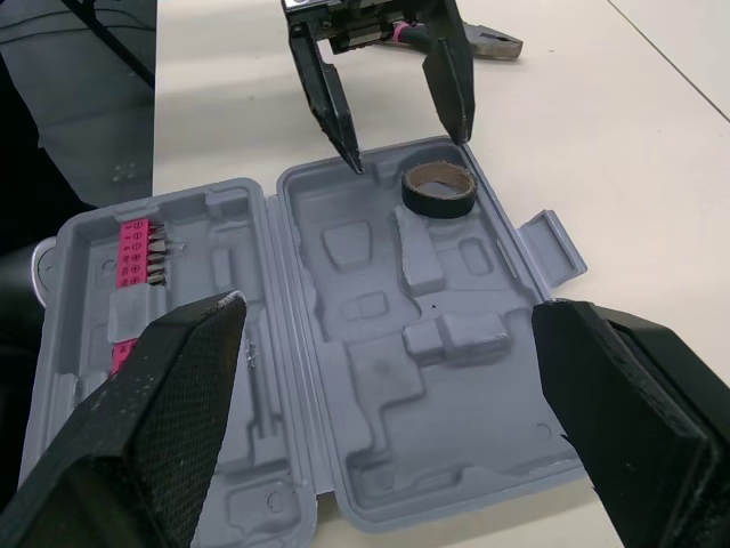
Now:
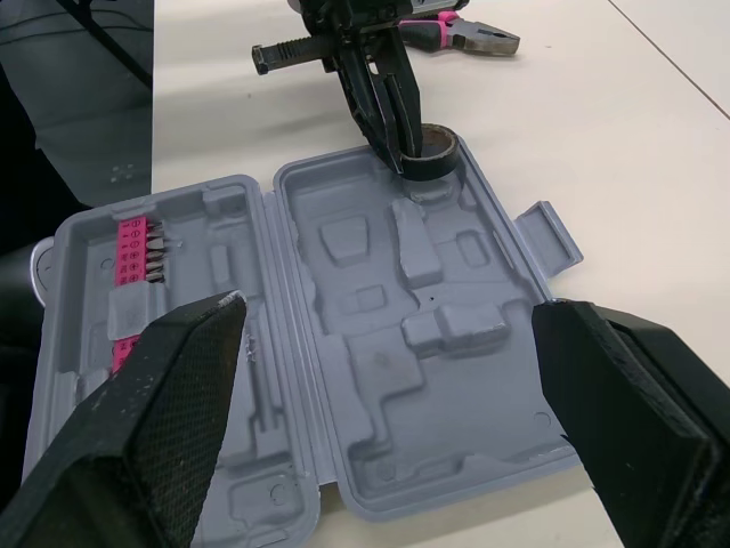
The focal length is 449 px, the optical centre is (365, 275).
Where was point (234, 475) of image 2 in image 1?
[231, 481]
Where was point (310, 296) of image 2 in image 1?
[311, 302]
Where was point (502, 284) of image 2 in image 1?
[504, 293]
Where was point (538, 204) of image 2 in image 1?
[543, 213]
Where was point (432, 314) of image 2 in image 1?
[434, 322]
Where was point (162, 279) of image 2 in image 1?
[163, 281]
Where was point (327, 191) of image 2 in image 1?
[331, 195]
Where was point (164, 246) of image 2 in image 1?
[166, 248]
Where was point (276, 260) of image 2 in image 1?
[278, 265]
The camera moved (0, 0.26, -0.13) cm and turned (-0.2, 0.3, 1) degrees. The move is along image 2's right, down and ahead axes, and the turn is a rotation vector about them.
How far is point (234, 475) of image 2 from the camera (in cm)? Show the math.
Same point in image 1: (231, 481)
Lens distortion: small
Corrected for the turn = (231, 481) rotated by (0.2, -0.3, -1) degrees = (232, 482)
Disparity in y = 482 − 475 = 7 px, too small to triangulate
Depth by eye ≈ 19.5 cm
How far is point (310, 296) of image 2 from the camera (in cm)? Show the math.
Same point in image 1: (311, 302)
Lens distortion: small
Corrected for the turn = (311, 302) rotated by (0.2, -0.3, -1) degrees = (309, 301)
Disparity in y = 301 − 296 = 5 px, too small to triangulate
Depth by eye ≈ 22.6 cm
